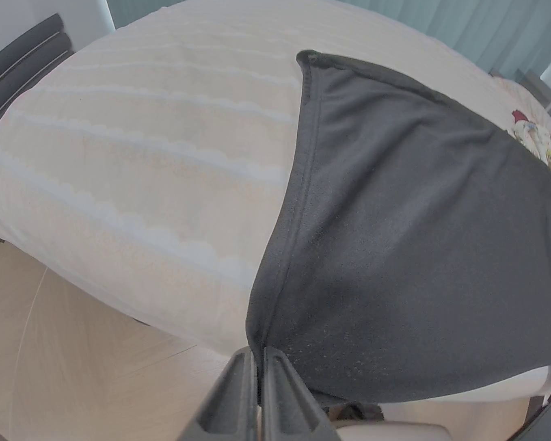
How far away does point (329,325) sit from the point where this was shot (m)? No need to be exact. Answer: 0.11 m
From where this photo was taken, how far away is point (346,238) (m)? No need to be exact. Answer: 0.13 m
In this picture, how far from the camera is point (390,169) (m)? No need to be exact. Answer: 0.17 m
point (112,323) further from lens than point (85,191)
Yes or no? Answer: Yes
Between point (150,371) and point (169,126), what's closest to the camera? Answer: Point (169,126)
